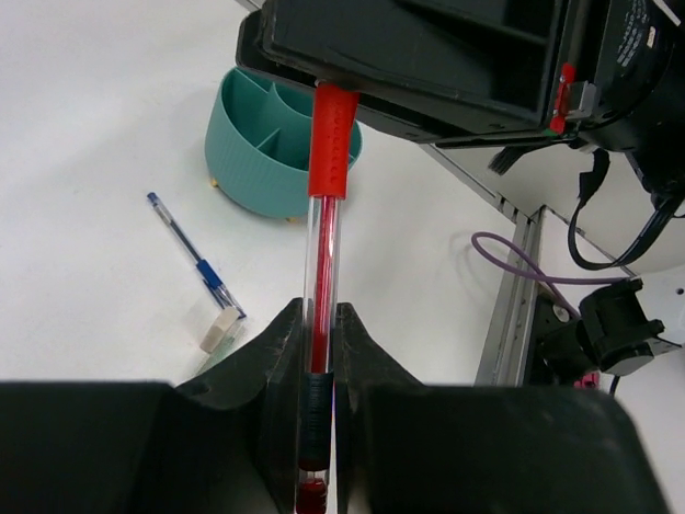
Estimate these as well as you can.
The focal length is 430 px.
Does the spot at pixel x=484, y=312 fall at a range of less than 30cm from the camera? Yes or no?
No

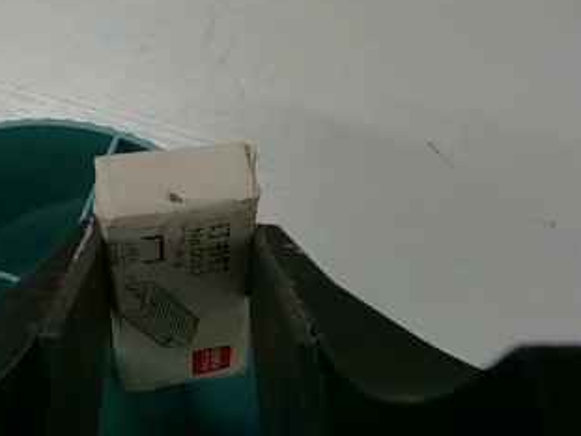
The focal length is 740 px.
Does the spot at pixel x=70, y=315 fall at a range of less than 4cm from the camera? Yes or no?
No

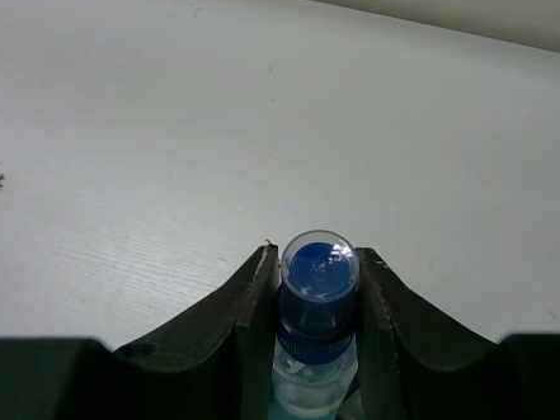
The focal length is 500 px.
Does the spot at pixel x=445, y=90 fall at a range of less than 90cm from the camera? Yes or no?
Yes

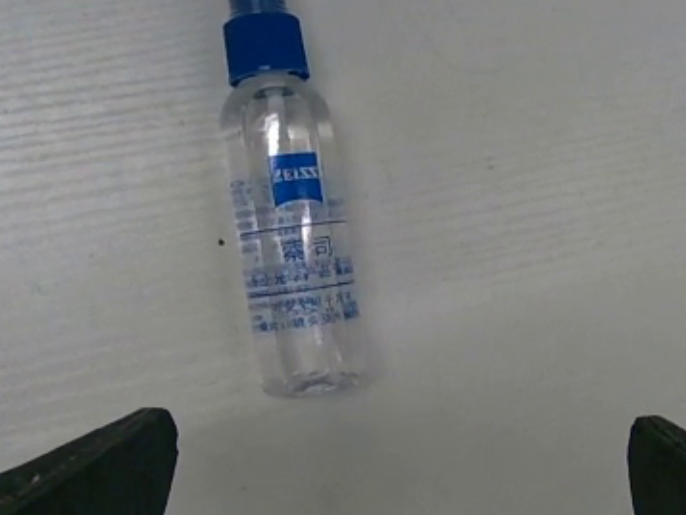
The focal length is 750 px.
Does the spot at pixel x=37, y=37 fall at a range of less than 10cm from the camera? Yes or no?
No

